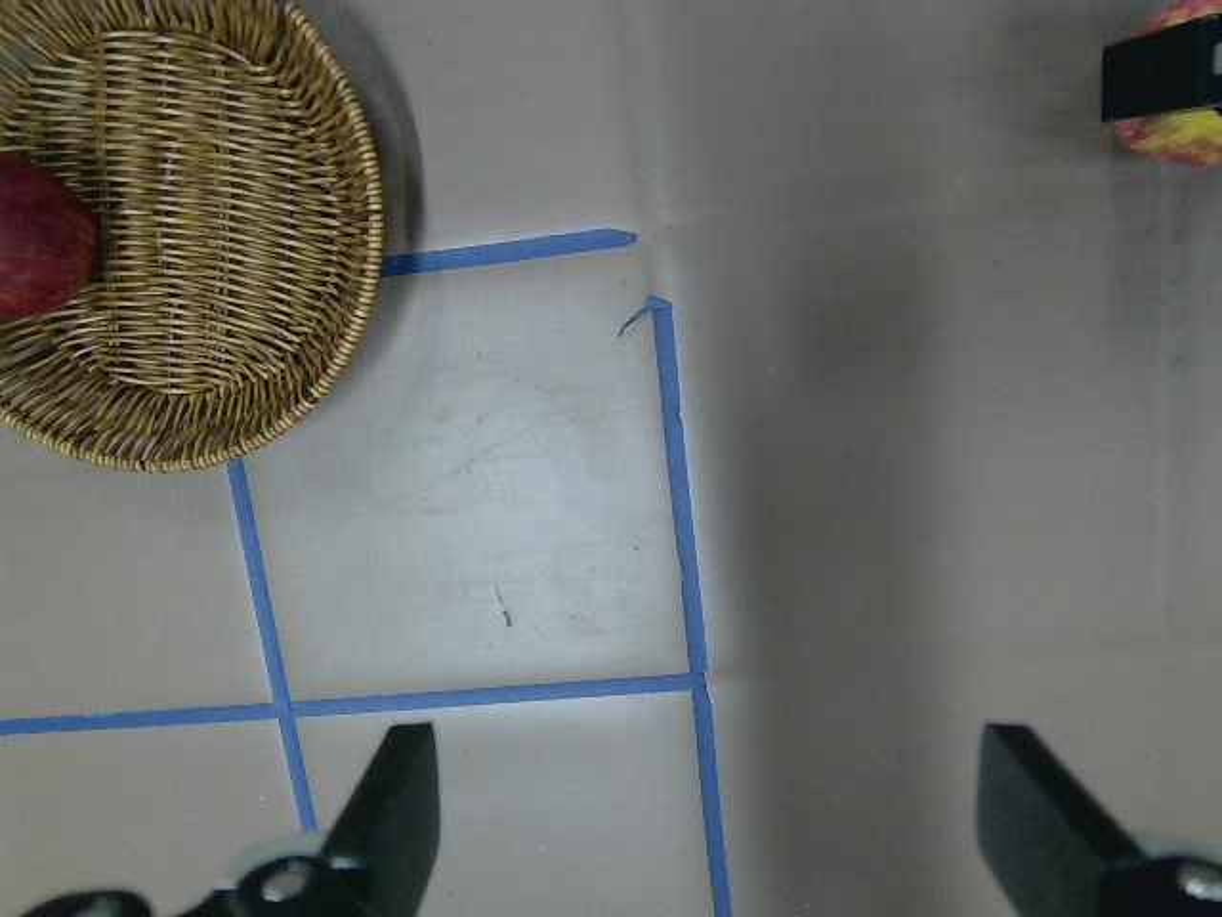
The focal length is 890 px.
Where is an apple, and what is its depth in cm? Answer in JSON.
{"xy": [48, 234], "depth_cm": 40.6}
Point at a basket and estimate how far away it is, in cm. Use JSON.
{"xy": [205, 125], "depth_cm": 43.5}
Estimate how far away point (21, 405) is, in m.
0.444
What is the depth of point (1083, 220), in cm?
41.7
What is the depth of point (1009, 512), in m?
0.451
